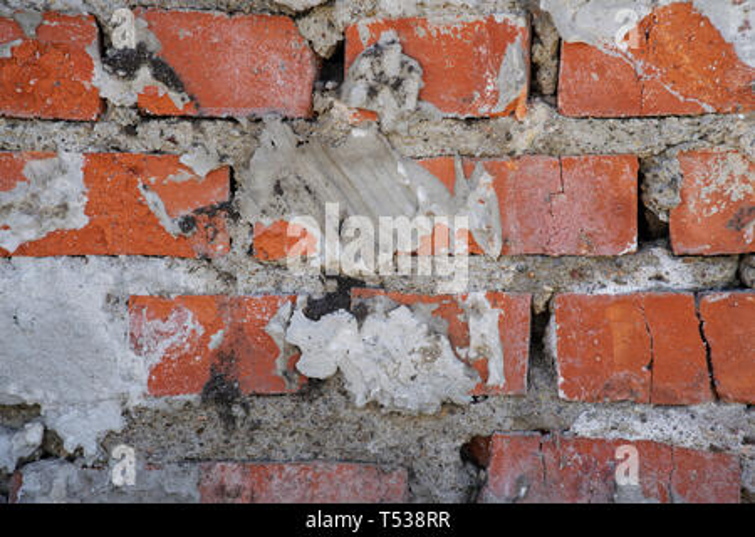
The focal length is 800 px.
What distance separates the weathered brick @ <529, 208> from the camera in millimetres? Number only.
518
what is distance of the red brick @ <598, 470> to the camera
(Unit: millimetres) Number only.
524
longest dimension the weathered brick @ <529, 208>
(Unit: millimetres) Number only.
249
